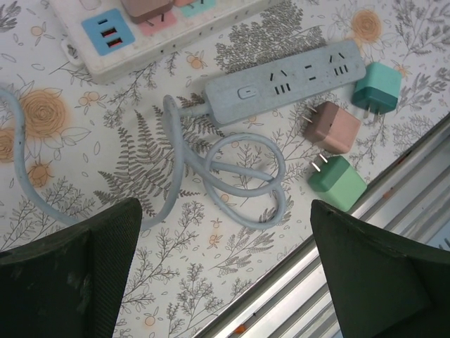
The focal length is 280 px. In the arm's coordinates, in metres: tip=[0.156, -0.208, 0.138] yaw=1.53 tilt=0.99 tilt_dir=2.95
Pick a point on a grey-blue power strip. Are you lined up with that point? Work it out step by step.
Grey-blue power strip: at (289, 81)
Where the gripper would land if lowered straight down: (197, 202)
Gap right in the image: about 0.085 m
Gap up in the image: about 0.119 m
Image right, in the arm's axes = (cos(yaw), sin(yaw)) = (cos(1.53), sin(1.53)) = (0.041, 0.999)
Image up, in the arm's axes = (-sin(yaw), cos(yaw)) = (-0.999, 0.041)
Move = gap right * image right + gap up * image up = 0.085 * (0.041, 0.999) + 0.119 * (-0.999, 0.041) = (-0.115, 0.090) m
New position = tip + move = (0.156, -0.208) + (-0.115, 0.090) = (0.041, -0.118) m
Length of the move = sqrt((-0.115)^2 + 0.090^2) = 0.146 m
Lined up (within 0.02 m)? 0.146 >= 0.02, so no
